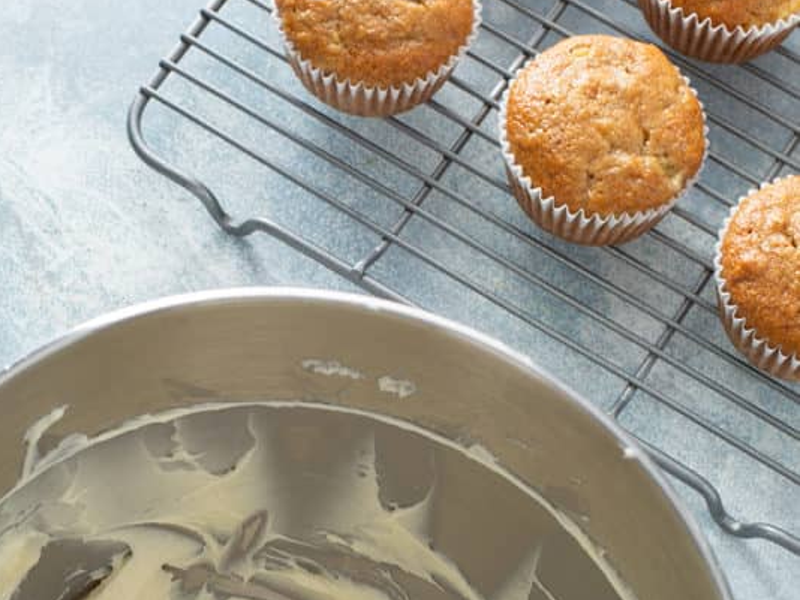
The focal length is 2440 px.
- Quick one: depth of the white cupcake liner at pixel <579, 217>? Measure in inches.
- 30.5in.
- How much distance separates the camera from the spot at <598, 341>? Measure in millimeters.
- 792mm.
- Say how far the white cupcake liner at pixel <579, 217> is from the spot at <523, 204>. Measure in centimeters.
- 2.7cm.
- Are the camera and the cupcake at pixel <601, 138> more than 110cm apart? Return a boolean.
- False
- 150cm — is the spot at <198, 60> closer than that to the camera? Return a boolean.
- True
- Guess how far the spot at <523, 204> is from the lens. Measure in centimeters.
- 79.6cm.
